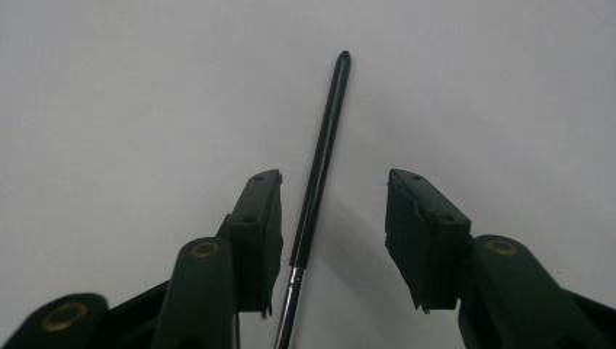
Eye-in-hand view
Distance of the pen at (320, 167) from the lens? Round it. 14 cm
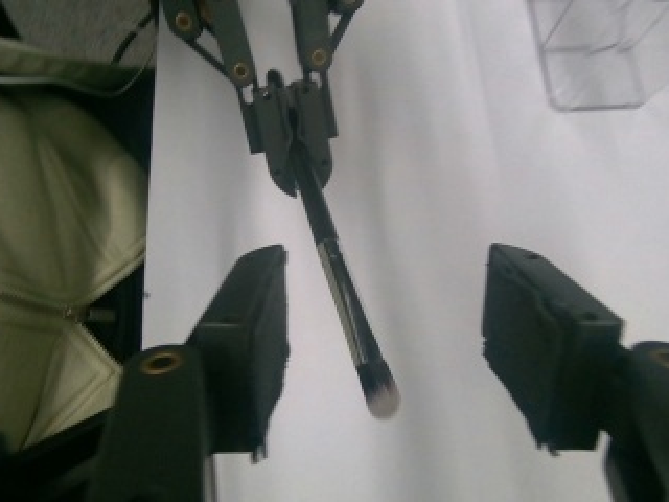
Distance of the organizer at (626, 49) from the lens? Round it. 23 cm
